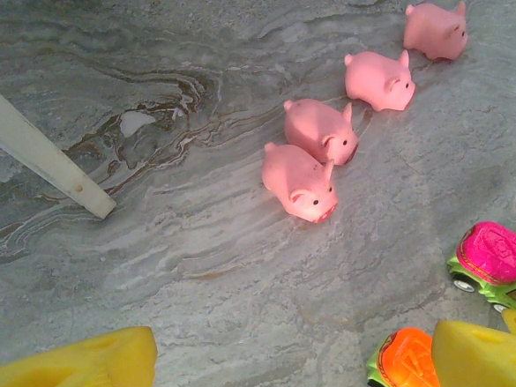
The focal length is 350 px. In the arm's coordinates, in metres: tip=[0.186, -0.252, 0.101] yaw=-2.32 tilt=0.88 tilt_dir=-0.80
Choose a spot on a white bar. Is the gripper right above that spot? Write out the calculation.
White bar: at (53, 162)
Spot straight below the gripper: (280, 355)
Offset right in the picture ≈ -0.097 m
Offset up in the picture ≈ 0.071 m
Picture right, in the arm's axes = (cos(yaw), sin(yaw)) = (cos(-2.32), sin(-2.32)) = (-0.681, -0.732)
Picture up, in the arm's axes = (-sin(yaw), cos(yaw)) = (0.732, -0.681)
Move = offset right · picture right + offset up · picture up = -0.097 · (-0.681, -0.732) + 0.071 · (0.732, -0.681) = (0.118, 0.023) m
Target = tip + move = (0.186, -0.252) + (0.118, 0.023) = (0.304, -0.229) m
Distance to move = √(0.118² + 0.023²) = 0.120 m
Lined up (within 0.02 m)? 0.120 ≥ 0.02, so no
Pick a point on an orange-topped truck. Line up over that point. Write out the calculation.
Orange-topped truck: at (408, 368)
Spot straight below the gripper: (280, 355)
Offset right in the picture ≈ 0.051 m
Offset up in the picture ≈ -0.006 m
Picture right, in the arm's axes = (cos(yaw), sin(yaw)) = (cos(-2.32), sin(-2.32)) = (-0.681, -0.732)
Picture up, in the arm's axes = (-sin(yaw), cos(yaw)) = (0.732, -0.681)
Move = offset right · picture right + offset up · picture up = 0.051 · (-0.681, -0.732) + (-0.006) · (0.732, -0.681) = (-0.039, -0.033) m
Target = tip + move = (0.186, -0.252) + (-0.039, -0.033) = (0.147, -0.285) m
Distance to move = √((-0.039)² + (-0.033)²) = 0.051 m
Lined up already (within 0.02 m)? 0.051 ≥ 0.02, so no
